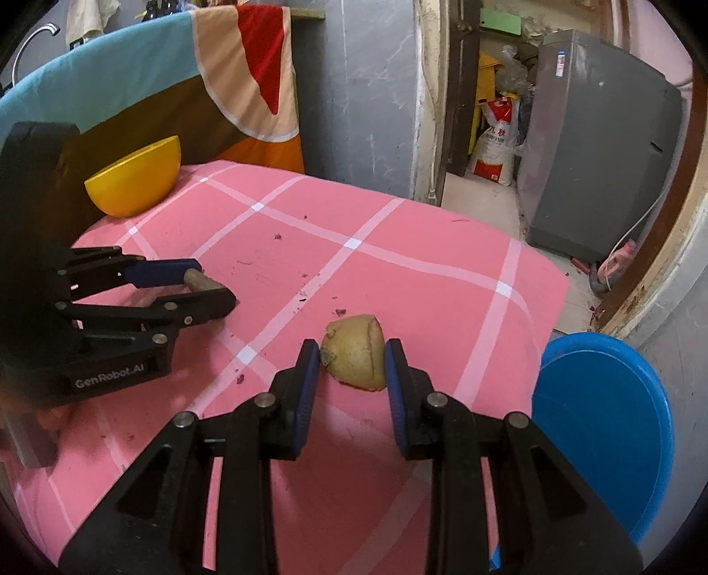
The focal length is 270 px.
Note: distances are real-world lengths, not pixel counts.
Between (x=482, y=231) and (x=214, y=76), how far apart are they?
42.6 centimetres

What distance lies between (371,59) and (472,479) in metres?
0.631

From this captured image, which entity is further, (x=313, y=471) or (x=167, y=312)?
(x=167, y=312)

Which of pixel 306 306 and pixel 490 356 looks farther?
pixel 306 306

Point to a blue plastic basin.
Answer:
[597, 419]

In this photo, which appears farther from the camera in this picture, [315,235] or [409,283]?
[315,235]

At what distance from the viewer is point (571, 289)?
739 millimetres

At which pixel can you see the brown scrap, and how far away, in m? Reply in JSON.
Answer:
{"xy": [197, 279], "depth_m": 0.161}

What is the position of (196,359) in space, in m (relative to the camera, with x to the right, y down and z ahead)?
(-0.086, 0.044, 0.132)

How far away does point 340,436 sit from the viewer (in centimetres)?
10.0

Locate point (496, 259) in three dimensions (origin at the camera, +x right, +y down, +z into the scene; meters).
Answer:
(0.095, -0.014, 0.157)

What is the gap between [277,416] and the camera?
72 millimetres

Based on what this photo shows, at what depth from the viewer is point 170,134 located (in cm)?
29.5

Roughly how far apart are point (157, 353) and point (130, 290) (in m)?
0.133

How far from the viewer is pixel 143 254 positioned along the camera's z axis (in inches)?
7.77

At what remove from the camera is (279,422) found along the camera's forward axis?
0.071 metres

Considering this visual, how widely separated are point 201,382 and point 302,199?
174 millimetres

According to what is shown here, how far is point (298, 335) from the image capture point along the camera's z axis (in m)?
0.142

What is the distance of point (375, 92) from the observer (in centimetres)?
47.9
